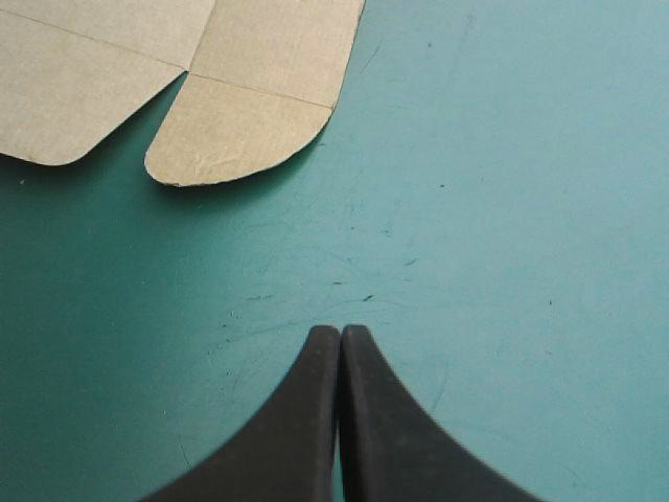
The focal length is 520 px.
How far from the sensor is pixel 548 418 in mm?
268

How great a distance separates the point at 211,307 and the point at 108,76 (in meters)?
0.16

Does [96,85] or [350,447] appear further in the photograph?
[96,85]

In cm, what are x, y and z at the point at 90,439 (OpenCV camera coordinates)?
(-12.0, 10.5, 25.7)

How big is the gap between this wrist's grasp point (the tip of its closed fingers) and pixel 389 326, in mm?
163

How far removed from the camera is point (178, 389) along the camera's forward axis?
0.27 metres

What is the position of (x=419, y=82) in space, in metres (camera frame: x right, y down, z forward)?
(0.056, -0.094, 0.337)

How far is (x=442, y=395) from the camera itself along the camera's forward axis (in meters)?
0.27

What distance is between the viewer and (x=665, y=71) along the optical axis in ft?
1.13

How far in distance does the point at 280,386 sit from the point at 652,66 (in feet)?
1.20

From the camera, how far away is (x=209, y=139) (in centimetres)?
31.1

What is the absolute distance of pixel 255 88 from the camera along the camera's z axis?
33.2 centimetres

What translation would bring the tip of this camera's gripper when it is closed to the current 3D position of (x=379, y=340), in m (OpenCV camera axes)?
(0.024, 0.029, 0.157)

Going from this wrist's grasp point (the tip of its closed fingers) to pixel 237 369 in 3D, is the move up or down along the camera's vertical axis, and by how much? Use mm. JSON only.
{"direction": "down", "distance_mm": 43}

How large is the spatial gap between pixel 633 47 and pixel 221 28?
278 mm

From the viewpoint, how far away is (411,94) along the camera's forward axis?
0.33 meters

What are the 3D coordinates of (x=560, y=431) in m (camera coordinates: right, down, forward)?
(0.116, 0.104, 0.266)

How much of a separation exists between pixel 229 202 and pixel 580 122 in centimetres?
22.5

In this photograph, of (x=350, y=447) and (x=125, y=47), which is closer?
(x=350, y=447)

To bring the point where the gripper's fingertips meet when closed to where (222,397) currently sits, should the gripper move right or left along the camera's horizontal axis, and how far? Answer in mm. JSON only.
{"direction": "left", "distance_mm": 58}

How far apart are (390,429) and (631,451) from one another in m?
0.25

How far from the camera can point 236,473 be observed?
0.06m

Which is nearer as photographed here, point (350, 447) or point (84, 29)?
point (350, 447)

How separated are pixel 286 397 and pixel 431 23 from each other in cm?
32.5

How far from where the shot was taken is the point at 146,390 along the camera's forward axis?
0.27 metres
